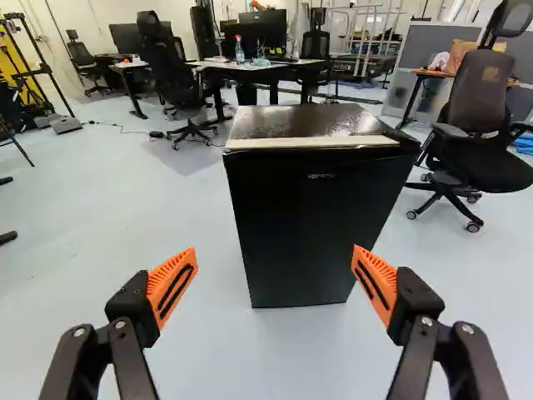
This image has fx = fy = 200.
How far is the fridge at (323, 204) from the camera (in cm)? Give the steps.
Physical size ≈ 46.1 cm
Opposite edges: (233, 208), (396, 201)
Size in the image = √((396 - 233)² + (208 - 201)²) = 163 px
Distance from the camera = focal length · physical size / size in the image = 200 · 46.1 / 163 = 56.6 cm
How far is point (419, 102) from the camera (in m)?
2.885
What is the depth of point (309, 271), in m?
0.769
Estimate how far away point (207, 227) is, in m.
1.376
